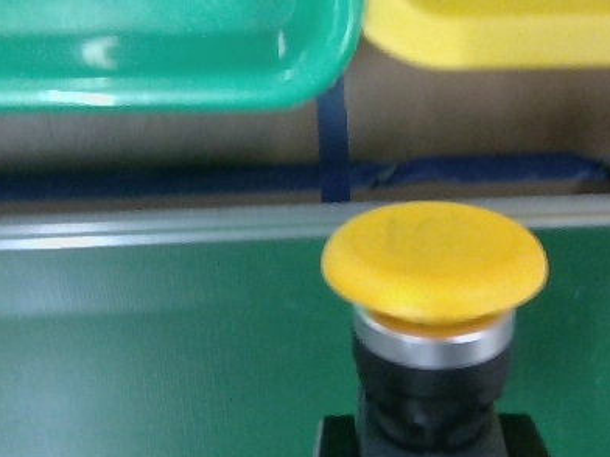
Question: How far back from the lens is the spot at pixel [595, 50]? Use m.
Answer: 0.202

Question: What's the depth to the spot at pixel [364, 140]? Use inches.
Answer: 9.6

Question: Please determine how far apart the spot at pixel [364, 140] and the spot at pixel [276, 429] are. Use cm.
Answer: 9.9

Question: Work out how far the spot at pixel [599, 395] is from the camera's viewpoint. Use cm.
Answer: 19.1

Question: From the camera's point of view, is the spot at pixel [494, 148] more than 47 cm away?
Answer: No

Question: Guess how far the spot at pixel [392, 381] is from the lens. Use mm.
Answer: 130

